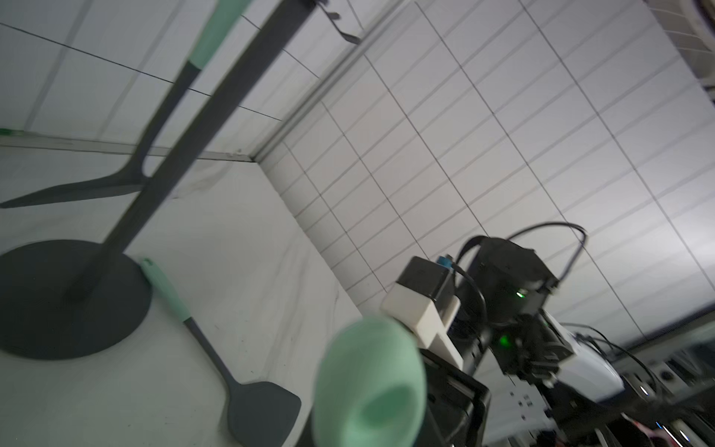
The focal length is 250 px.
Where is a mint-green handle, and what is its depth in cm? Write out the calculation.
Location: (155, 275)
Edges: (142, 259), (188, 317)
Size in pixels = sqrt((188 - 142)**2 + (317 - 259)**2) = 74 px
Actual size ~ 10.0 cm
Distance from the camera = focal length * actual size / size in pixels = 250 * 10.0 / 74 = 33.8 cm
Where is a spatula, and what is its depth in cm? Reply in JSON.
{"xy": [264, 407], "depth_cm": 37.0}
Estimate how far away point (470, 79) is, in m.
0.61
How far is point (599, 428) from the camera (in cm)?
36.3
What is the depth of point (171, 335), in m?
0.34
